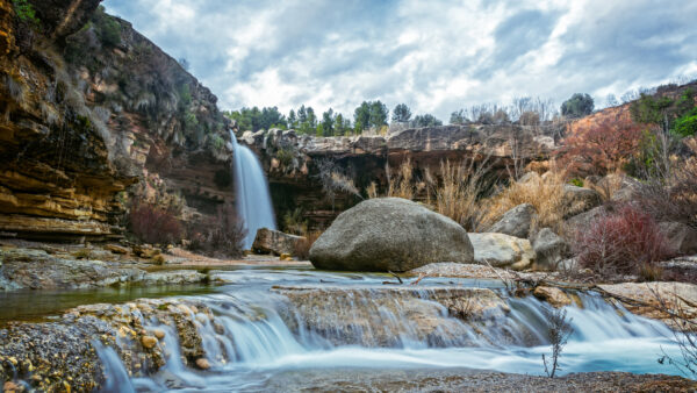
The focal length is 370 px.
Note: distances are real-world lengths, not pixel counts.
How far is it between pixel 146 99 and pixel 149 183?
2.88m

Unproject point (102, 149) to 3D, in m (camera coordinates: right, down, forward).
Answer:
(-4.25, -0.81, 6.31)

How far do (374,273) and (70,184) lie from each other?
17.1ft

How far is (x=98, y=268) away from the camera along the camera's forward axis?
3.79 metres

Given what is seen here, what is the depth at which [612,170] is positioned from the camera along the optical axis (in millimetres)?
12648

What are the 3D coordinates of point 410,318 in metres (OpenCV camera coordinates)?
(0.47, 0.91, 2.75)

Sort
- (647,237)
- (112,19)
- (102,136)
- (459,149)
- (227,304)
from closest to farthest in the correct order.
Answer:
(227,304)
(647,237)
(102,136)
(112,19)
(459,149)

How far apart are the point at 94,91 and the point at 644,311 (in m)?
13.7

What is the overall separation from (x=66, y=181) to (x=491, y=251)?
7.33 m

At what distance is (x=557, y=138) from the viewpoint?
20.8 m

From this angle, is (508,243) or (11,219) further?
(508,243)

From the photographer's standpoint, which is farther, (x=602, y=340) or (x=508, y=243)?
(x=508, y=243)

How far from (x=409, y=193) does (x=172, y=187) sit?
10719 millimetres

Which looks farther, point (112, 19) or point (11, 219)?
point (112, 19)

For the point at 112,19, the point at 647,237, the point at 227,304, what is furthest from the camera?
the point at 112,19

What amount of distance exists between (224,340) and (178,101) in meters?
13.8

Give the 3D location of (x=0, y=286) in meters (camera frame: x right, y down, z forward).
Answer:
(-2.93, 0.76, 3.08)

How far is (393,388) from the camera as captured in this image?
1.67 metres

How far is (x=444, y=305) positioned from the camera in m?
2.96

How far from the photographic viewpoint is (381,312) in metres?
2.77

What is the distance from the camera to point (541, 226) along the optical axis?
8.16 metres

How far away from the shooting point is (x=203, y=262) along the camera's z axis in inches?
308

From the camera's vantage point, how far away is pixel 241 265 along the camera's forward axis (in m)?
7.02
